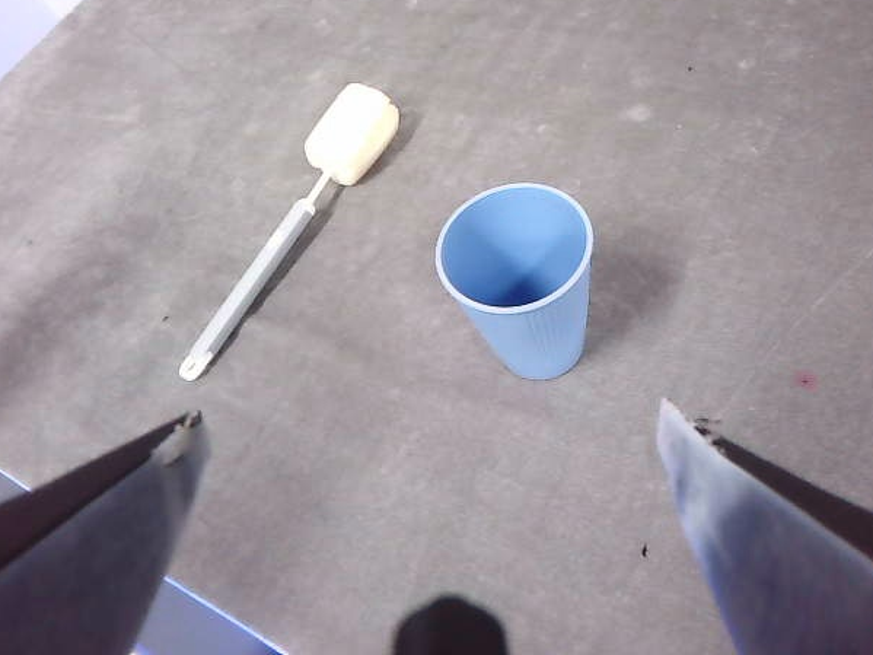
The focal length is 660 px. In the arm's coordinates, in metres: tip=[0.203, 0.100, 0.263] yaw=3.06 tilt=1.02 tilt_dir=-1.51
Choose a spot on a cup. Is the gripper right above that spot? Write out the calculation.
Cup: at (513, 250)
Going straight down, the gripper lands at: (547, 648)
Offset right in the image ≈ 0.004 m
Offset up in the image ≈ 0.206 m
Image right, in the arm's axes = (cos(yaw), sin(yaw)) = (cos(3.06), sin(3.06)) = (-0.997, 0.082)
Image up, in the arm's axes = (-sin(yaw), cos(yaw)) = (-0.082, -0.997)
Move = offset right · image right + offset up · image up = 0.004 · (-0.997, 0.082) + 0.206 · (-0.082, -0.997) = (-0.021, -0.205) m
New position = tip + move = (0.203, 0.100) + (-0.021, -0.205) = (0.182, -0.105) m
Length of the move = √((-0.021)² + (-0.205)²) = 0.206 m
Lined up (within 0.02 m)? 0.206 ≥ 0.02, so no
